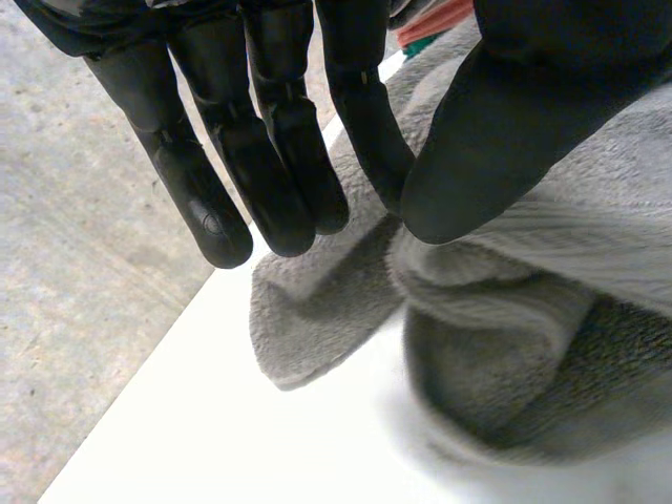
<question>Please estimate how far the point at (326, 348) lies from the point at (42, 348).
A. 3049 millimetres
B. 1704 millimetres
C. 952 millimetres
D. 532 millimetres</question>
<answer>D</answer>
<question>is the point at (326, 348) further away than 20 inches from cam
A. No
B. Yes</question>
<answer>A</answer>
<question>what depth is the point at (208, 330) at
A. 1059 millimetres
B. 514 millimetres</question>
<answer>B</answer>
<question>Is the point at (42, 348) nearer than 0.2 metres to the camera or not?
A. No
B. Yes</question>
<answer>A</answer>
